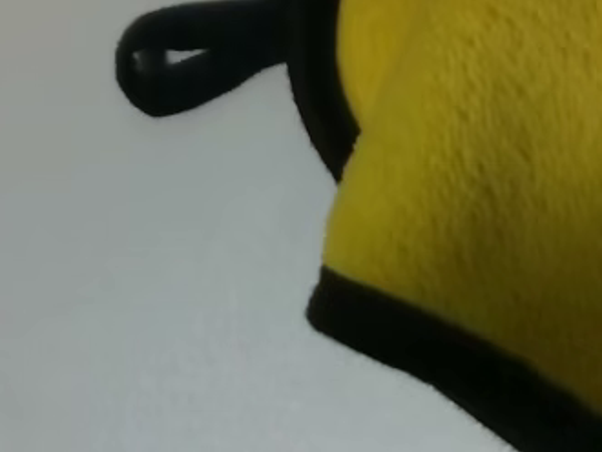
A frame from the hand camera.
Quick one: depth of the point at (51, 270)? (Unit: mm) The depth is 260 millimetres.
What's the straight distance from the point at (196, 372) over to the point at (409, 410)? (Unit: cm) It's about 5.1 centimetres.
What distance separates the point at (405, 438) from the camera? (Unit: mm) Its depth is about 214 millimetres.
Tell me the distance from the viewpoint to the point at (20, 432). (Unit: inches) 10.4 inches from the camera.
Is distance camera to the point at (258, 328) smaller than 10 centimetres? No.
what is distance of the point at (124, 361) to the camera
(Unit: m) It's about 0.248 metres away.
